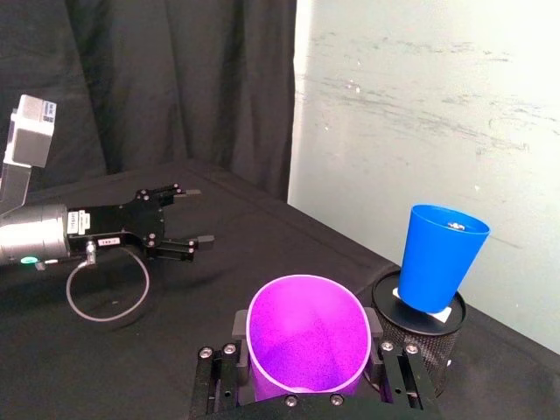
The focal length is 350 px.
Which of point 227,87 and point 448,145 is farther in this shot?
point 227,87

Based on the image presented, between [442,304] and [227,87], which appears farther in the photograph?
[227,87]

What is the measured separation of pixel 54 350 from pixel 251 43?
74.9cm

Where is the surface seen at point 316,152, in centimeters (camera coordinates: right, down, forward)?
(10.6, -16.5, 98.5)

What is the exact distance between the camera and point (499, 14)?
57.3 cm

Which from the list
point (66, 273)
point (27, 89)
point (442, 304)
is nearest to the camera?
point (442, 304)

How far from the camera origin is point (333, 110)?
89.4cm

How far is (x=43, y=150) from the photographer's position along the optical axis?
0.893 ft

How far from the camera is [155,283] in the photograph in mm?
469

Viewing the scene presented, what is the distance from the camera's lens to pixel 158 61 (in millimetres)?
745

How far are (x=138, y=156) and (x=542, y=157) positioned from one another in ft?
2.689

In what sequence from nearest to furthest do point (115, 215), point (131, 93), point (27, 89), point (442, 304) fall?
point (442, 304), point (115, 215), point (27, 89), point (131, 93)

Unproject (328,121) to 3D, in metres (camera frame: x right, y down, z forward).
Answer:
(0.131, -0.238, 0.917)

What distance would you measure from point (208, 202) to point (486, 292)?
0.619 m

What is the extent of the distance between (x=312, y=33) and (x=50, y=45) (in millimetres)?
577

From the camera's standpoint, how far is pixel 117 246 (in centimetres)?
38.0

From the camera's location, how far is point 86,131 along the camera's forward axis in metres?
0.718

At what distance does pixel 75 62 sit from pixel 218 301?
55.5 centimetres

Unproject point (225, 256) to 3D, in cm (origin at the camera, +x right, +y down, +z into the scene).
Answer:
(-8.3, 7.1, 53.0)

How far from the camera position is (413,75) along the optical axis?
0.710 metres

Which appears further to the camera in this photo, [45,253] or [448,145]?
[448,145]

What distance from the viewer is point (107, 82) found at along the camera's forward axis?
2.328 feet

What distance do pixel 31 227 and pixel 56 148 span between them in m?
0.440
